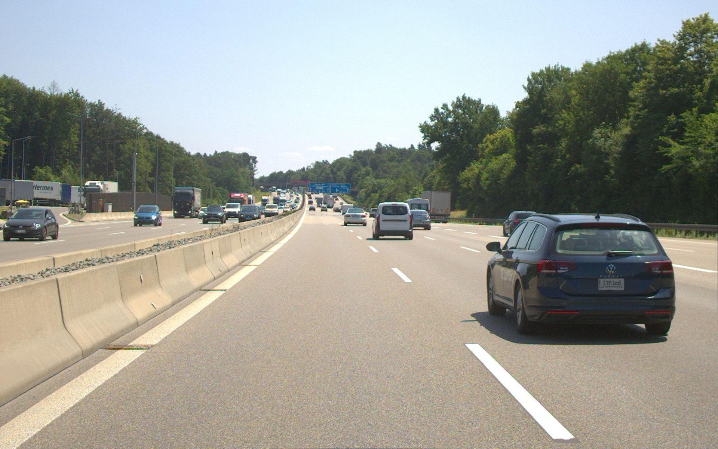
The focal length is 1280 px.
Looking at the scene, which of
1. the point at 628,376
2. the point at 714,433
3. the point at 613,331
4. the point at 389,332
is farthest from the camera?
the point at 389,332

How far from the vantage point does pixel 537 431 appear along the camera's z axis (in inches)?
346

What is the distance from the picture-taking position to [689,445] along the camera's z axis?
329 inches

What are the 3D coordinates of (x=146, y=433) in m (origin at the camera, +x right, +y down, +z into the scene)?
(-1.43, 1.45, 8.74)

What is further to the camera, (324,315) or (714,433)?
(324,315)

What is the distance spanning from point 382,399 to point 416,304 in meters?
9.91

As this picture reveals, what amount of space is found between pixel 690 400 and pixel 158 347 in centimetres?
615

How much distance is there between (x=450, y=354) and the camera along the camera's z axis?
13479 millimetres

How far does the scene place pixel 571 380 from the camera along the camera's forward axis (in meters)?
11.5

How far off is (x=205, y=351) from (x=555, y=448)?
6301 mm

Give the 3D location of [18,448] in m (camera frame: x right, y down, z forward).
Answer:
(-2.16, 1.45, 8.20)

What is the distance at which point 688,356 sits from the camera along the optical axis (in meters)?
13.3

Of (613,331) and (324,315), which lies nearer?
(613,331)

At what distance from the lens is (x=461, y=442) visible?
8.41 metres

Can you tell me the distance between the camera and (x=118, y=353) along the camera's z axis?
44.2 feet

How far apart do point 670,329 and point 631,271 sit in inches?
28.5

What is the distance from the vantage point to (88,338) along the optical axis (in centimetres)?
1298

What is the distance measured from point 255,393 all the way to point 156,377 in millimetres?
1434

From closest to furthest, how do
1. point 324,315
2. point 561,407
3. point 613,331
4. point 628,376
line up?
point 561,407
point 628,376
point 613,331
point 324,315

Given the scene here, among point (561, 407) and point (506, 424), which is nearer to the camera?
point (506, 424)

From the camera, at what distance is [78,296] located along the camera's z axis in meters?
13.1

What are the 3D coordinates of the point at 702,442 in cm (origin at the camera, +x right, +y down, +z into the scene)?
(231, 147, 856)

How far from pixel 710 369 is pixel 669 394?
6.54 feet
